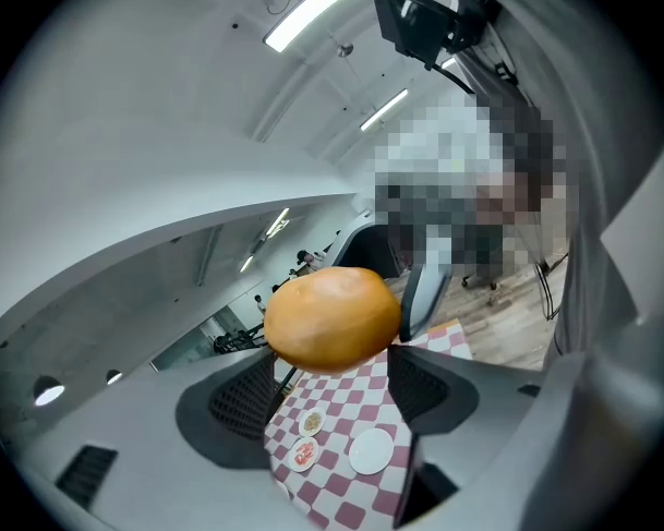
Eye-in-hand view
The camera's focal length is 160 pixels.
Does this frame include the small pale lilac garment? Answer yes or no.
No

